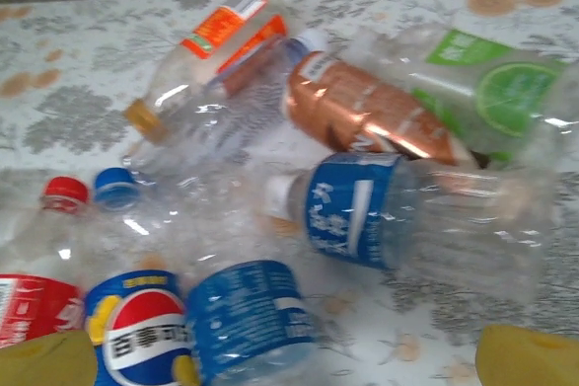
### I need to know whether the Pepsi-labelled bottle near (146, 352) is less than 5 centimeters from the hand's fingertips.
nope

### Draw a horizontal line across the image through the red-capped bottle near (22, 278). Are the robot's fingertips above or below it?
below

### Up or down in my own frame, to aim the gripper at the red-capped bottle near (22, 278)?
down

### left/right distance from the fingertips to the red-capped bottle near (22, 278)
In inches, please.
left: 5.9 inches

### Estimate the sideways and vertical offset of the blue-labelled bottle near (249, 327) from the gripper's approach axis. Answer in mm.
left: 15 millimeters, then down: 56 millimeters

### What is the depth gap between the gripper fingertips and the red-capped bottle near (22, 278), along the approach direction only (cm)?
11.3 centimeters

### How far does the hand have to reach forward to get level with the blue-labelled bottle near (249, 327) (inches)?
2.6 inches

